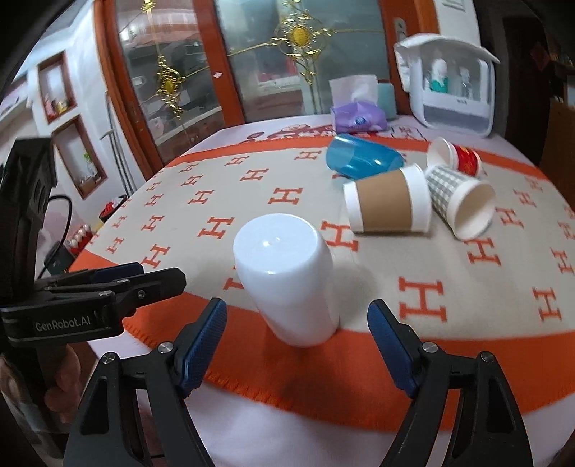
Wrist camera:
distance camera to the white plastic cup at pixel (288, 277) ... 11.1cm
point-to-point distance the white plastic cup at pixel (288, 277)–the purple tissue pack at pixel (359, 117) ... 53.0cm
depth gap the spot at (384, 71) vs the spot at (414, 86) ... 10.9cm
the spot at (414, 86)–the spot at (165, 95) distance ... 116.1cm
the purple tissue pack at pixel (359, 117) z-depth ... 47.7cm
